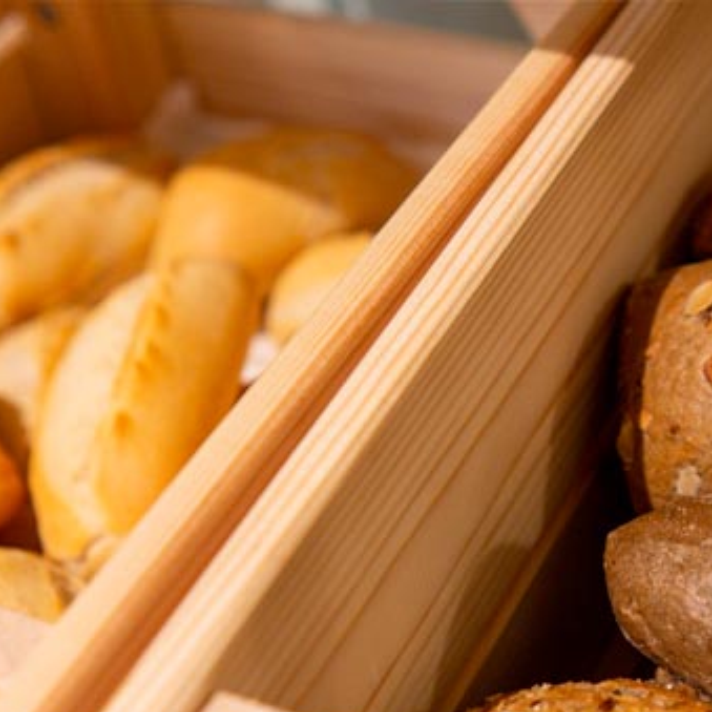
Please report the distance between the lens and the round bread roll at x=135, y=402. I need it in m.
0.703 m or so.
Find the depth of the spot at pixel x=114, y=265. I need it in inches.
Roughly 33.9 in.
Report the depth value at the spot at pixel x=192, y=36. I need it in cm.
95.3 cm from the camera.
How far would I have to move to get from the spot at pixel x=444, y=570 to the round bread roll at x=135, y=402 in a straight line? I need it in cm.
It's about 14.6 cm.
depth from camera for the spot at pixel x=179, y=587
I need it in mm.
Roughly 522 mm.
